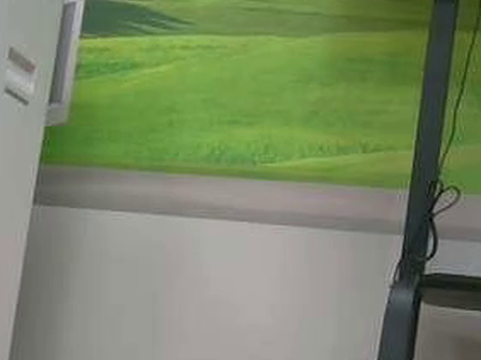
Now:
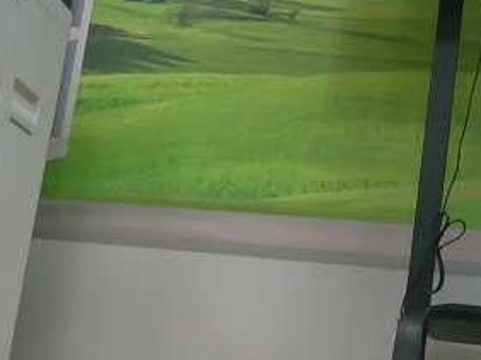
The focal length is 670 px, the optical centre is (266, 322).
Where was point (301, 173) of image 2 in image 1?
[299, 137]
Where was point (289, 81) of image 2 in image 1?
[287, 42]
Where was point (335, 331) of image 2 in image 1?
[332, 297]
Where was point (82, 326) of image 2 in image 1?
[86, 292]
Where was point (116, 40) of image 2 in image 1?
[114, 1]
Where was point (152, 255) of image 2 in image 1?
[153, 221]
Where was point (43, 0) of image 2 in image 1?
out of view
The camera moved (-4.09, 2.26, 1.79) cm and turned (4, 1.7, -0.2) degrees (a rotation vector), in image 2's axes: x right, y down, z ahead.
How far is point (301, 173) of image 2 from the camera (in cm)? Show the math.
Match in image 1: (299, 137)
Lens distortion: small
With the camera's turn undone = (299, 137) rotated by (-4, -1.7, 0.2) degrees = (279, 187)
Disparity in x = 279 − 301 = -22 px
Pixels from centre = 279 − 266 = 13 px
Depth = (focal length × move right − pixels from centre × move ahead) / disparity = (670 × (-4.09) − 13 × 1.79) / (-22) = (-2740.3 − 23.27) / (-22) = -2763.57 / (-22) = 125.6 cm
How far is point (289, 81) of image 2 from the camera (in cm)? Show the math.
Match in image 1: (287, 42)
Lens distortion: small
With the camera's turn undone = (287, 42) rotated by (-4, -1.7, 0.2) degrees = (268, 96)
Disparity in x = 268 − 289 = -21 px
Pixels from centre = 268 − 266 = 2 px
Depth = (focal length × move right − pixels from centre × move ahead) / disparity = (670 × (-4.09) − 2 × 1.79) / (-21) = (-2740.3 − 3.58) / (-21) = -2743.88 / (-21) = 130.7 cm
